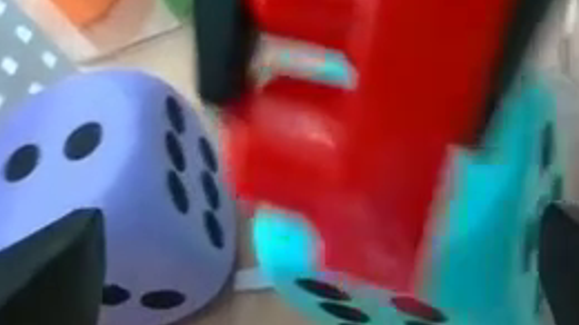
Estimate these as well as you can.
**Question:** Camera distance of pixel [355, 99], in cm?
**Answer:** 10.8 centimetres or so.

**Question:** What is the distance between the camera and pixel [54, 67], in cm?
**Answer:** Somewhere near 35.6 centimetres.

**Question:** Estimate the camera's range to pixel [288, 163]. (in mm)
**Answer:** The camera is 115 millimetres from pixel [288, 163].

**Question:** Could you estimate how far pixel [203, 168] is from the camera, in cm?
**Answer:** Approximately 29.4 centimetres.

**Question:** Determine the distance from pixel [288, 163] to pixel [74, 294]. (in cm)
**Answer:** Around 3.9 centimetres.

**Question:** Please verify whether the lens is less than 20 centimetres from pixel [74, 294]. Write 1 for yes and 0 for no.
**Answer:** 1

